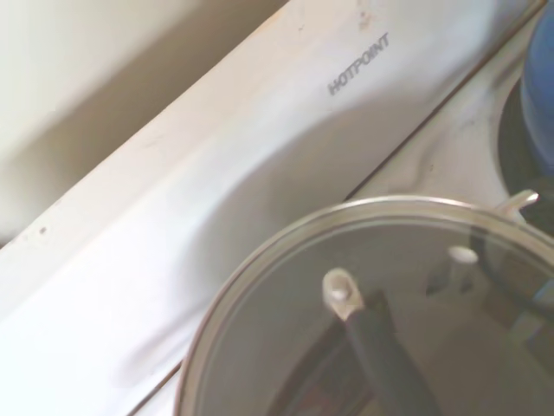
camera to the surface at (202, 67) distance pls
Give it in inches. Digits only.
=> 15.3
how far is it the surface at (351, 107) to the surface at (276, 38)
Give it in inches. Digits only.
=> 2.4
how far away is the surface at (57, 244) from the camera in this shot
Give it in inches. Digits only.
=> 8.6
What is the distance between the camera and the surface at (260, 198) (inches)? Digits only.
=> 10.8
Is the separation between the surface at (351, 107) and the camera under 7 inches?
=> No.
